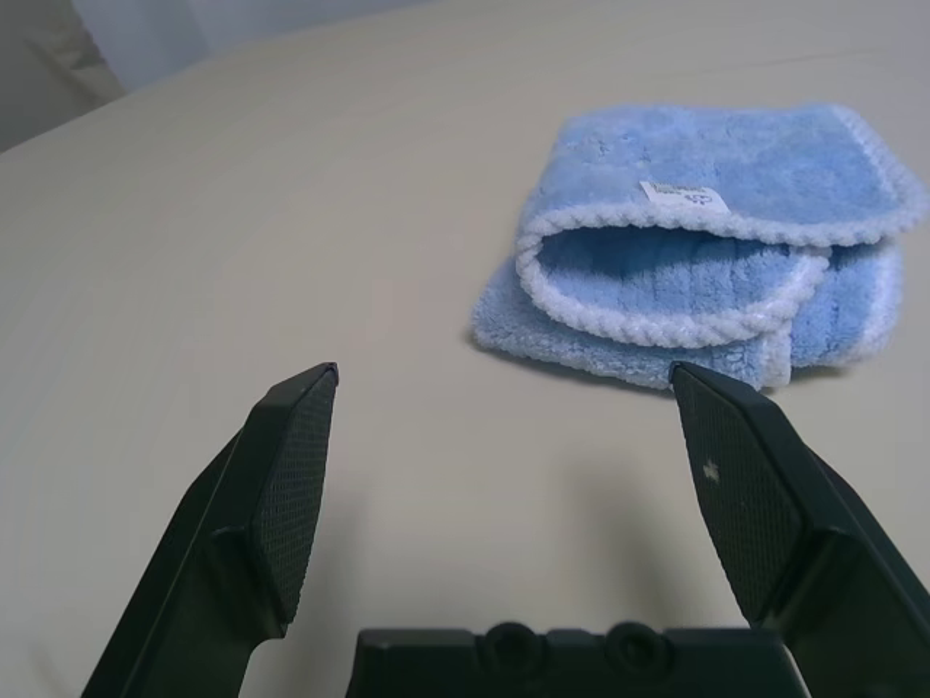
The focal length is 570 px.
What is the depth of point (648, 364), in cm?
19.3
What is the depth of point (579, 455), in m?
0.192
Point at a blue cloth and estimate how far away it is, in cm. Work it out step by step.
Pixel: (712, 242)
Edges: (515, 247), (895, 247)
Span in pixels = 895 - 515 = 380 px
True span ≈ 11.8 cm
Depth = focal length · true span / span in pixels = 570 · 11.8 / 380 = 17.7 cm
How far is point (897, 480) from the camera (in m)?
0.160
